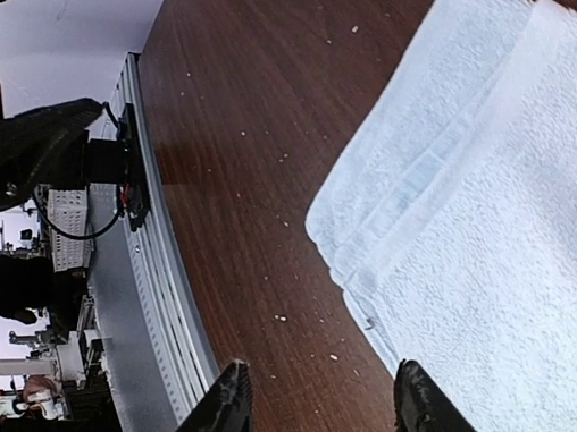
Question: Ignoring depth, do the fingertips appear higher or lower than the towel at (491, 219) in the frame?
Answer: Lower.

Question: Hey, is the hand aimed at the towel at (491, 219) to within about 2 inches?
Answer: Nope.

